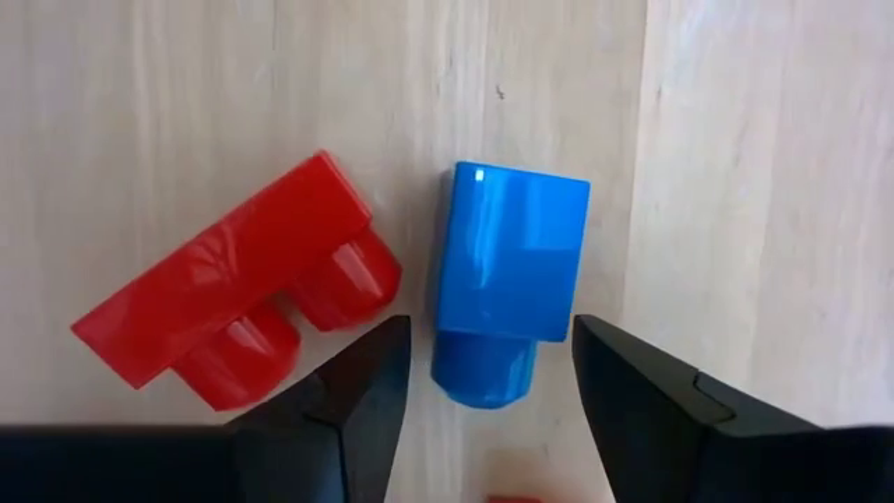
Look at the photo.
Looking through the wrist camera, on which side of the gripper would you not find the red two-stud block located at (193, 322): left or right? Format: JSON
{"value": "right"}
Along the image's horizontal, which way should someone push the red two-stud block located at (193, 322) to move it toward the blue block located at (517, 222), left or right? Format: JSON
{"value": "right"}
Looking from the bottom of the picture upward, is the red two-stud block located at (193, 322) seen later than the blue block located at (517, 222)? Format: JSON
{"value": "no"}
